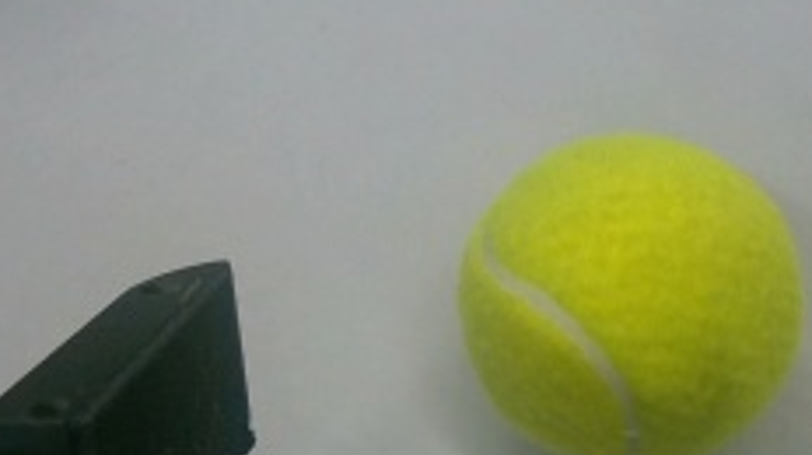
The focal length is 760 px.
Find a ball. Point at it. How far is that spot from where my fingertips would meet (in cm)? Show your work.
Where the fingertips would meet: at (545, 362), depth ≈ 11.2 cm
Ball: at (628, 299), depth ≈ 12.1 cm
Forward = object depth - fingertip depth = 12.1 - 11.2 = 0.9 cm
Right of the fingertips ≈ 1.4 cm
Down from the fingertips ≈ -0.9 cm
Total distance = √(forward² + right² + down²) = √(0.9² + 1.4² + (-0.9)²) = 1.9 cm
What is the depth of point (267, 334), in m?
0.209
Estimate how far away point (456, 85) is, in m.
0.233
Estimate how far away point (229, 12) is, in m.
0.272
